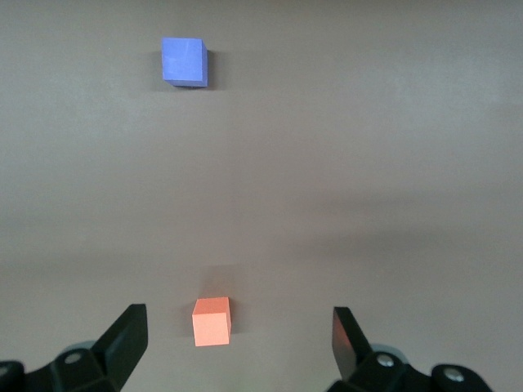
The blue block at column 184, row 55 — how much sideways and how much up or down to line up? Reply in plain English.
10.4 cm to the left and 23.5 cm up, then it's aligned.
In gripper-forward terms, how far away is the blue block at column 184, row 55 from the tips? Tell me briefly.
About 33.6 cm.
